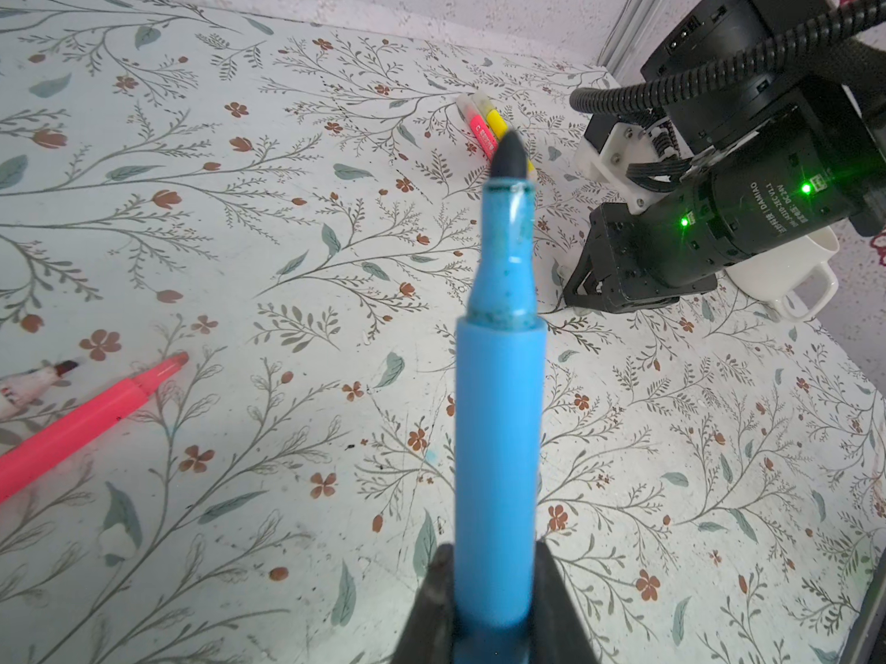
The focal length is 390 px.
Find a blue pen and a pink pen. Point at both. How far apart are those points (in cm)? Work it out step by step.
Blue pen: at (497, 420), depth ≈ 6.1 cm
Pink pen: at (75, 428), depth ≈ 17.6 cm
Offset in the image plane ≈ 19.2 cm
Depth offset = 17.6 - 6.1 = 11.5 cm
Distance = √(offset in the image plane² + depth offset²) = √(19.2² + 11.5²) = 22.4 cm
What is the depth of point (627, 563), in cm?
26.1
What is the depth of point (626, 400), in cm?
33.0
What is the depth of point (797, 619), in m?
0.291
